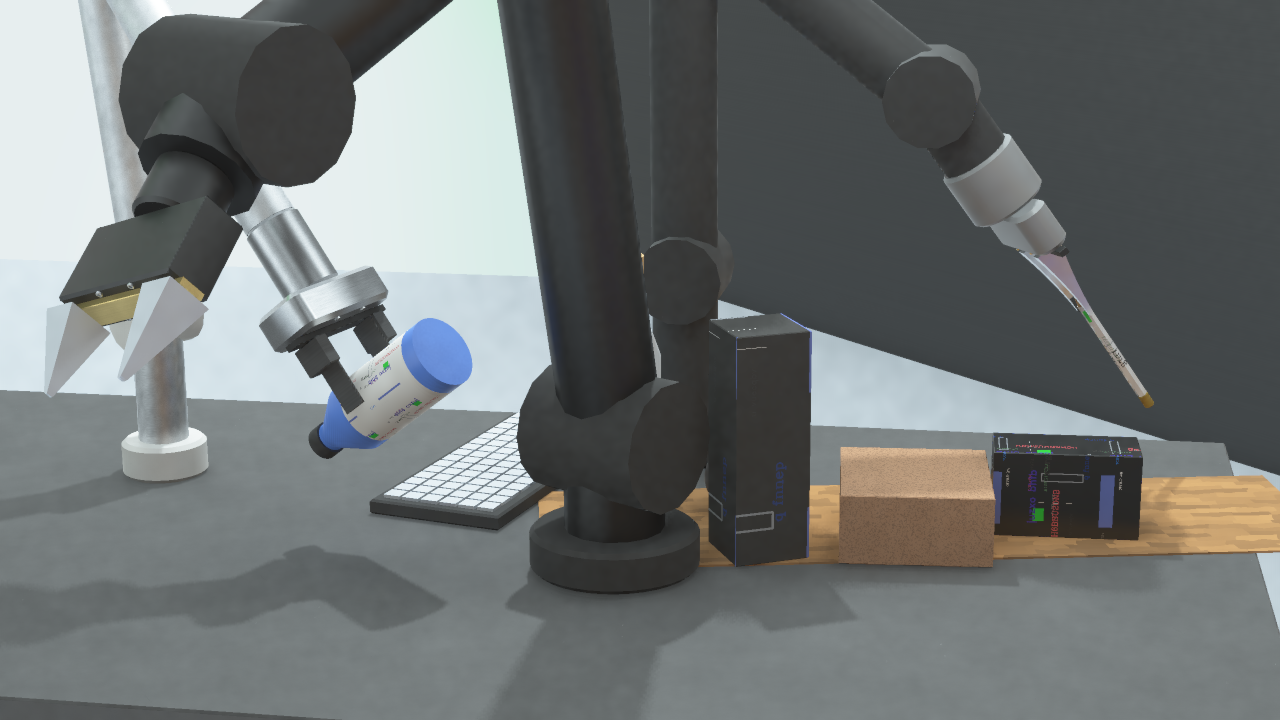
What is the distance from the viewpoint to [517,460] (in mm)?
2066

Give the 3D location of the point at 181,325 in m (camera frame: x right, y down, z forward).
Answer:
(-0.287, -0.022, 1.352)

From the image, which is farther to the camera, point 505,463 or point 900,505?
point 505,463

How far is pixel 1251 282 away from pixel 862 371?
118.5 cm

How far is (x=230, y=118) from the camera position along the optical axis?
1416 millimetres

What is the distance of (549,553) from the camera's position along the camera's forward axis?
177.8 cm

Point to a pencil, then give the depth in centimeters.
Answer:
[1117, 357], 203.7 centimeters

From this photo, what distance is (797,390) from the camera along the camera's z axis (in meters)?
1.803

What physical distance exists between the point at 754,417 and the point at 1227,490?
506 millimetres

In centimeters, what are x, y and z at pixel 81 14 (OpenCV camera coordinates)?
(-51.6, -31.9, 200.0)

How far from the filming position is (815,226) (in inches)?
236.39

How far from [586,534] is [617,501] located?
4.4 centimetres

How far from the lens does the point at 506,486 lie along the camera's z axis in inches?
78.59

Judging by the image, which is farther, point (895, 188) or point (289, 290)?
point (895, 188)

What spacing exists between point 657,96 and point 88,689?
0.780 meters

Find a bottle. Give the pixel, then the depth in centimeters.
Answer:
(396, 388), 179.7 centimeters

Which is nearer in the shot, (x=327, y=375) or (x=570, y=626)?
(x=570, y=626)

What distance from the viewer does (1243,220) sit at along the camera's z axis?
15.628 feet

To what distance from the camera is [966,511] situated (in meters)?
1.809
